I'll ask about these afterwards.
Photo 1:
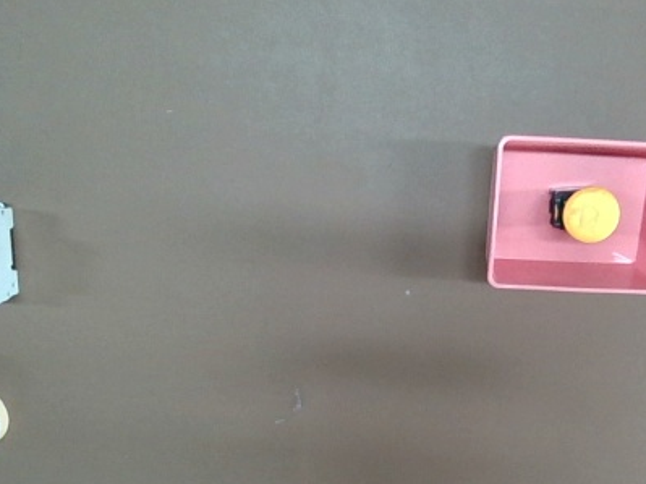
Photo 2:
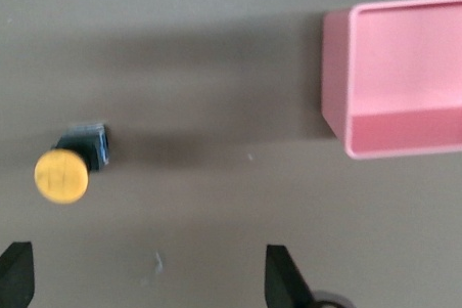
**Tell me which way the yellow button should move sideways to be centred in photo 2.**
right

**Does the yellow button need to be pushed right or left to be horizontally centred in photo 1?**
left

